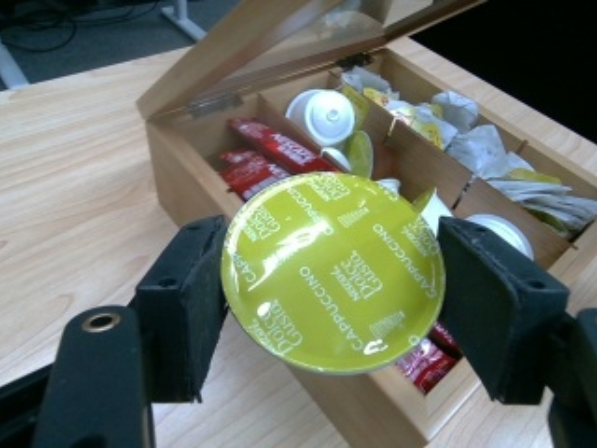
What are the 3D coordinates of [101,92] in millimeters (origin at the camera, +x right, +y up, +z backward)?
(-187, 125, -378)

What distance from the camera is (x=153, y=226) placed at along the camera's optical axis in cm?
28.6

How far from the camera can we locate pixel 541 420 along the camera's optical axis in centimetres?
23.9

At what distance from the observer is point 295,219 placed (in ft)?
0.29

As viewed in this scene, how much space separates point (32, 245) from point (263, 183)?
0.17 metres

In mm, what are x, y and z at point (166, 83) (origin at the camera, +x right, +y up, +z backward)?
(-69, 74, -211)

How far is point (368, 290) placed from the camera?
0.08 m

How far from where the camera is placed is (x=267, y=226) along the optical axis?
8.9 cm

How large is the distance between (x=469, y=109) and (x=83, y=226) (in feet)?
0.97

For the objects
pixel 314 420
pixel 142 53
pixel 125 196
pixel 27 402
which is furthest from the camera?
pixel 142 53

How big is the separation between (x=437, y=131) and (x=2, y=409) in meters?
0.31

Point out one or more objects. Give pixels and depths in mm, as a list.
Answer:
- wooden tea box (178,157): 229 mm

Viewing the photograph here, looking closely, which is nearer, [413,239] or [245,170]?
[413,239]

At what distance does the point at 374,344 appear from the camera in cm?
7.7

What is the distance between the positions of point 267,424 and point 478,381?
111mm

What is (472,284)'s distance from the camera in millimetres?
78

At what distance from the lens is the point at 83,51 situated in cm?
154.4

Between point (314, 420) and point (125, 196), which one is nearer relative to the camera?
point (314, 420)
